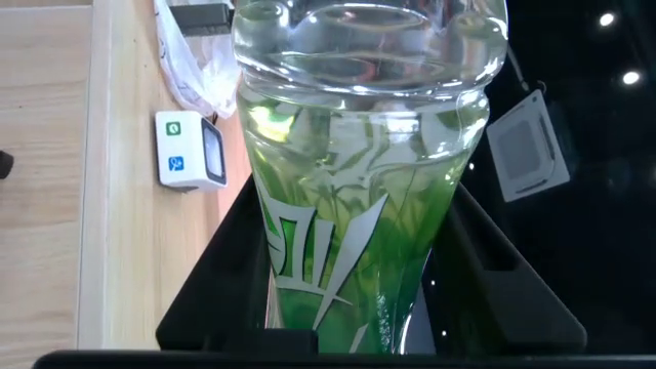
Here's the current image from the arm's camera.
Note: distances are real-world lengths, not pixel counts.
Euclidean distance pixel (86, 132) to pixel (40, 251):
12.3 cm
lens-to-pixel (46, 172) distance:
29.0 cm
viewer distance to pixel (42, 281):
26.7 cm
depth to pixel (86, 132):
33.3 cm
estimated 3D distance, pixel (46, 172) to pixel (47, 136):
3.5 cm
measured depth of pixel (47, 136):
30.0 cm
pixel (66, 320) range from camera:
26.6 cm
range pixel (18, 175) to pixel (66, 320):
13.0 cm
